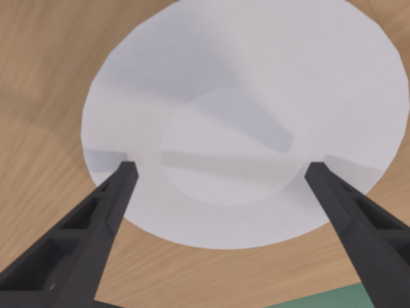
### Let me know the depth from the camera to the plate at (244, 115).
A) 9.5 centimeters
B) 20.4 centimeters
A)

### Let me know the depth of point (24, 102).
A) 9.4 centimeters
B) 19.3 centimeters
A)

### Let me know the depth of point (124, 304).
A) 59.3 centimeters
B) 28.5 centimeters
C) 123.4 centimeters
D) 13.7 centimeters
B)

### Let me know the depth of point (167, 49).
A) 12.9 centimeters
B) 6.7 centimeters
B)

